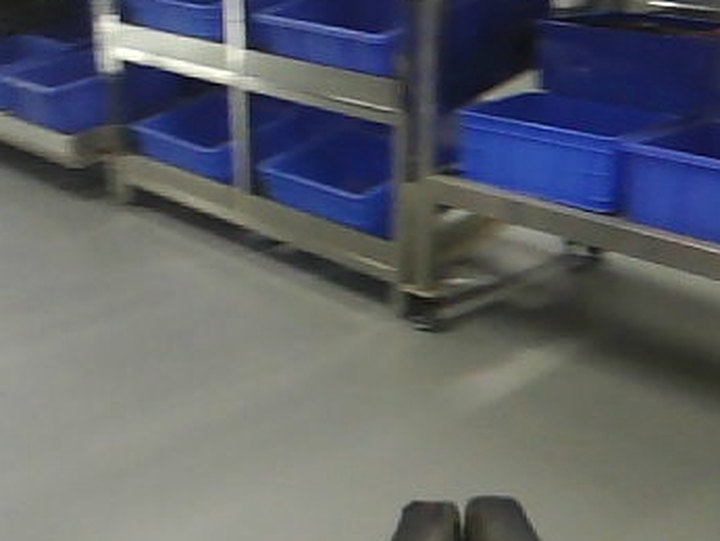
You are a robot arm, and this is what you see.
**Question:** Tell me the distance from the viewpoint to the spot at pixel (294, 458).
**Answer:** around 194 centimetres

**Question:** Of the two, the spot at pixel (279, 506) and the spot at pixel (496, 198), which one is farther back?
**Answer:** the spot at pixel (496, 198)

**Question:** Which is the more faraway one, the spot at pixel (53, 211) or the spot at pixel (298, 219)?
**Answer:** the spot at pixel (53, 211)

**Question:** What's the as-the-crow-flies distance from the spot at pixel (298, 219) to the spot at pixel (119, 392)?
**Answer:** around 79 centimetres

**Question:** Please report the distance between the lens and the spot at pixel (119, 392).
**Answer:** around 222 centimetres

